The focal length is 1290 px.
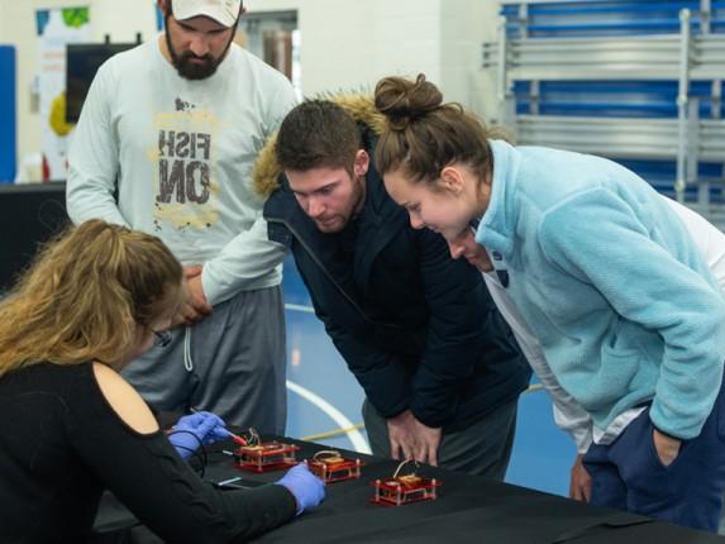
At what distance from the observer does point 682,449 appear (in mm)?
2083

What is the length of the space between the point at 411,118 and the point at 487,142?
0.13 meters

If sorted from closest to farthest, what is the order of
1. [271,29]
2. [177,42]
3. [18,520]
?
[18,520]
[177,42]
[271,29]

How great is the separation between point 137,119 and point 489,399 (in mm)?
1036

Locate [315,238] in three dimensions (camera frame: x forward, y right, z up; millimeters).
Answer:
(2479, -90, 64)

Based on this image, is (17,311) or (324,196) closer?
(17,311)

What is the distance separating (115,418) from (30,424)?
118mm

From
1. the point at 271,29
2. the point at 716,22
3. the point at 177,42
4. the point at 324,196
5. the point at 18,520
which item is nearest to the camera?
the point at 18,520

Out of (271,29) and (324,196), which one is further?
(271,29)

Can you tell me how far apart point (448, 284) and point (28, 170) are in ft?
30.4

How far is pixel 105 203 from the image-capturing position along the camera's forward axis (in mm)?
3013

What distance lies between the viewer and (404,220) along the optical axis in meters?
2.40

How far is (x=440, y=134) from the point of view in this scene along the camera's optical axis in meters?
2.05

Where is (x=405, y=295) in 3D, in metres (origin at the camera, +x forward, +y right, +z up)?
(2.53, 0.08, -0.05)

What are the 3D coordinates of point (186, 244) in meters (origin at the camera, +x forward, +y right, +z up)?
(3.00, -0.41, 0.06)

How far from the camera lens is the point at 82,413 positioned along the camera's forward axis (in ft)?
5.91

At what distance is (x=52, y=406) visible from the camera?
5.94 ft

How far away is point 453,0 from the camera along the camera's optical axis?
29.5 ft

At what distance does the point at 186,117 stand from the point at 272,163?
51 cm

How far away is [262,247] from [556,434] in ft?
7.86

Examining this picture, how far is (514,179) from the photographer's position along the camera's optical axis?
80.2 inches

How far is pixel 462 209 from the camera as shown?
2.07m

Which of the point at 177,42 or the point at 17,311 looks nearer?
the point at 17,311
